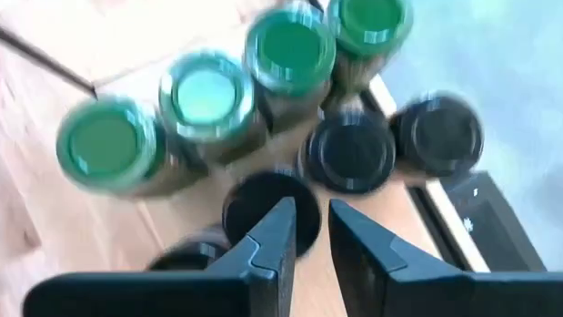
Question: depth from camera for pixel (435, 64)
Report lengths in millimeters.
Answer: About 1173 mm

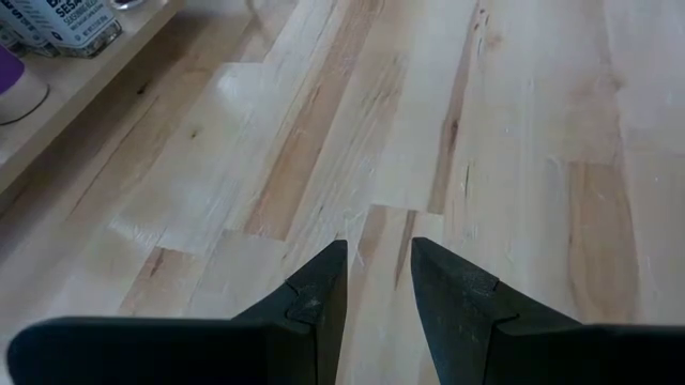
Question: depth from camera for pixel (329, 290)
Report lengths in millimeters.
Answer: About 71 mm

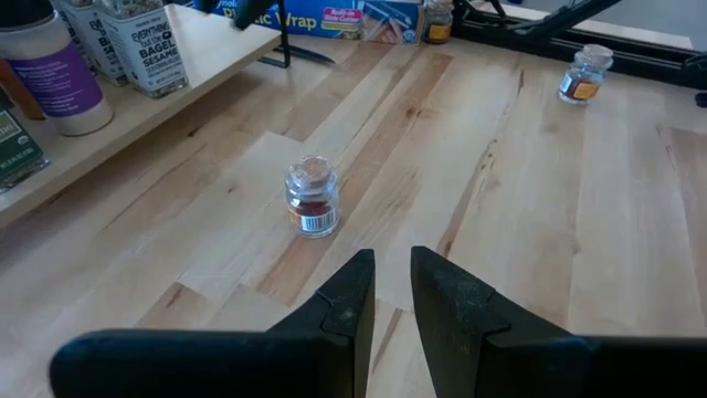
Question: depth from camera for pixel (450, 357)
Report lengths in millimeters.
Answer: About 73 mm

